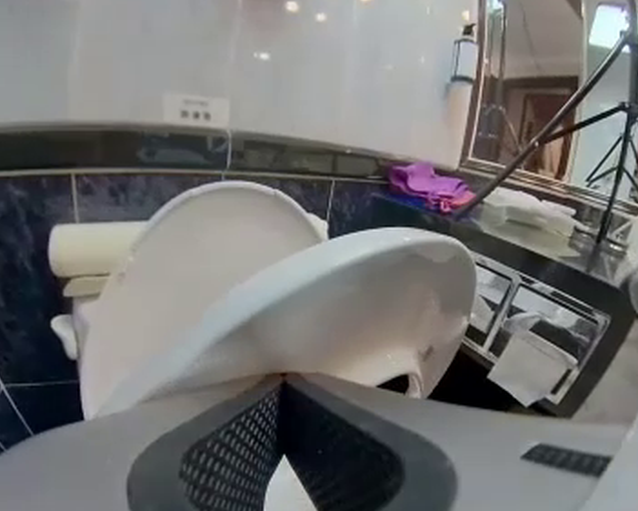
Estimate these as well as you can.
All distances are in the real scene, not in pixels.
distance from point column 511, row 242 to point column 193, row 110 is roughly 53.7 cm
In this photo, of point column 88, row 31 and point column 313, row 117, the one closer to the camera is point column 88, row 31.
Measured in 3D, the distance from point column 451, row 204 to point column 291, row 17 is 46.0 cm.
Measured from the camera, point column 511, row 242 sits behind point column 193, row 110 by 5.6 cm.
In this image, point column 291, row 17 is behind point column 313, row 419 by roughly 27.8 cm.
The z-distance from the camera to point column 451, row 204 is 53.6 cm.
